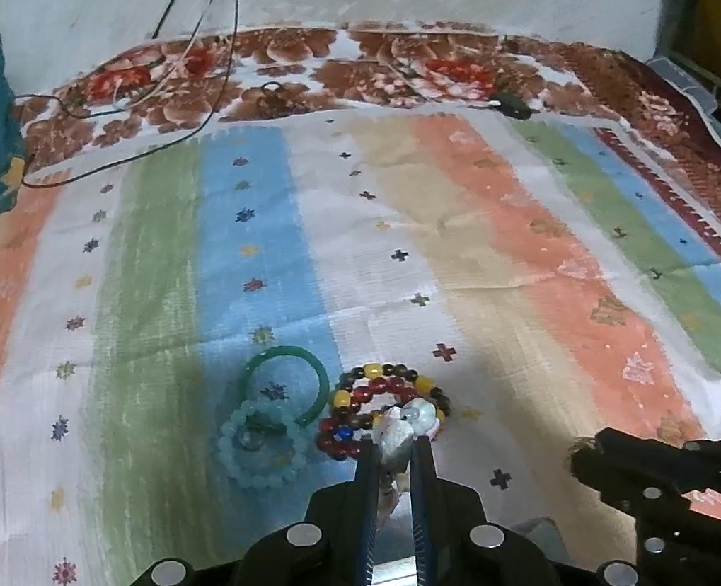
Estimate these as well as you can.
Input: Out of point <602, 401> and point <92, 185>, which is closer in?
Output: Point <602, 401> is the nearer one.
Input: Compute the depth of point <125, 506> in camera coordinates.
Output: The camera is 248 millimetres from point <125, 506>.
Input: Depth reading at point <589, 238>?
Output: 488 millimetres, roughly.
Input: Which one is closer to the lens, point <525, 569> or point <502, 86>, in this image?
Output: Point <525, 569> is nearer.
